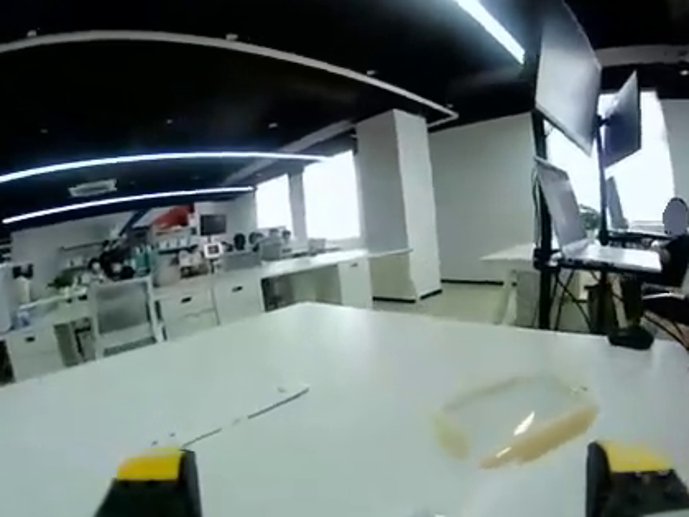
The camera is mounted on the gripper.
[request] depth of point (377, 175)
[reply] Maybe 4.76 meters.
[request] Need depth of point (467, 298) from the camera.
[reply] That's 4.27 meters.
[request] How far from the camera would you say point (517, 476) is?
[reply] The depth is 0.26 meters.
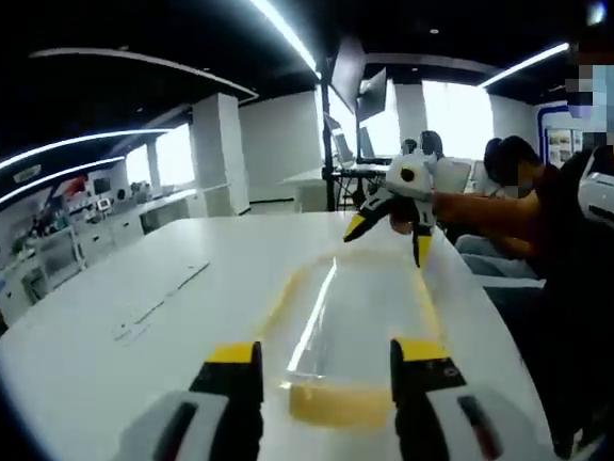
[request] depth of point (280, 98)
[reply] Maybe 4.75 meters.
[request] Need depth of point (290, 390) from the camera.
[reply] That's 0.19 meters.
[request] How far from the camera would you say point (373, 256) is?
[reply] The depth is 0.47 meters.
